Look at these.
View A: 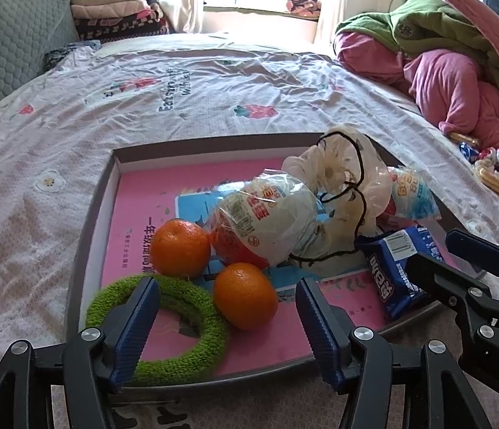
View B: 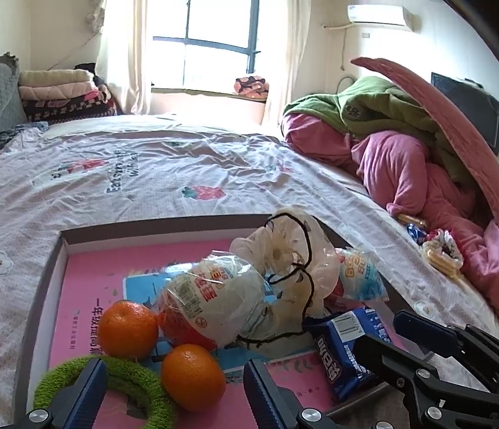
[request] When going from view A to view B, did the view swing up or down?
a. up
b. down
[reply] a
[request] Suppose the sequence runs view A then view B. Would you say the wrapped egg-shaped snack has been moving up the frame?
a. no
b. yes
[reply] a
